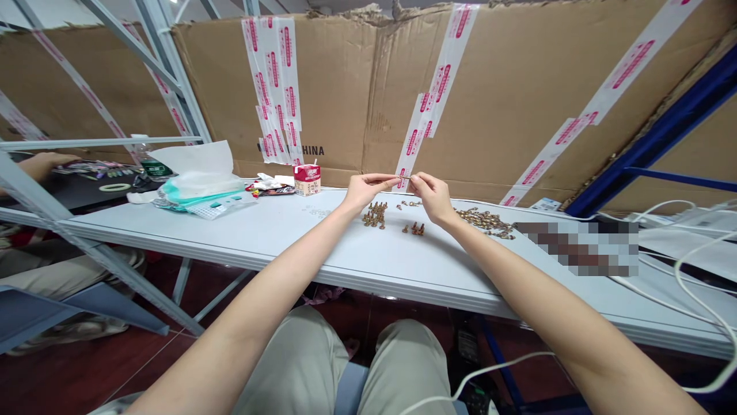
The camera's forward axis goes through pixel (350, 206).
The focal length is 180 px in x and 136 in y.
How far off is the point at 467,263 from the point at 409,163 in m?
0.364

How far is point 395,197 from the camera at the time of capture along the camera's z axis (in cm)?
53.0

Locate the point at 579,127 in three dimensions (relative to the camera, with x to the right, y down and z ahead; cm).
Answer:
(50.8, -23.3, 39.9)

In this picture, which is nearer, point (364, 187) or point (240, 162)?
point (364, 187)

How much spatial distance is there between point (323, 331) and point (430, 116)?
29.32 inches

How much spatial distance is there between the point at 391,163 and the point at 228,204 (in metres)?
0.436

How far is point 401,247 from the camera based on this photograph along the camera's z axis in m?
0.315

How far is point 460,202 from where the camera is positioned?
50.4cm

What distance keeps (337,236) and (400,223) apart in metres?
0.168

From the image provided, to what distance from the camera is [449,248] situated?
312 millimetres

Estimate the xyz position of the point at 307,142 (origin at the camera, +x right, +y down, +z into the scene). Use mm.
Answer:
(-129, -252, 533)

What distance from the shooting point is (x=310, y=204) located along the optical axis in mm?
458

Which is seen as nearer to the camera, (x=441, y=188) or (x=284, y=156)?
(x=441, y=188)

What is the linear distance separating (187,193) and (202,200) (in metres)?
0.030

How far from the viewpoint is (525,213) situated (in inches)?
18.76

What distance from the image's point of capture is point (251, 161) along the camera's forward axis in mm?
609

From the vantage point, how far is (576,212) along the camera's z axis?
1.603 feet

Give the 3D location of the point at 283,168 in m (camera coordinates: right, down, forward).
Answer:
(-0.231, -0.177, 0.620)

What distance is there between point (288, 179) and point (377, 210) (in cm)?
32.1

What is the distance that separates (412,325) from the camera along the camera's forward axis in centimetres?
46.6
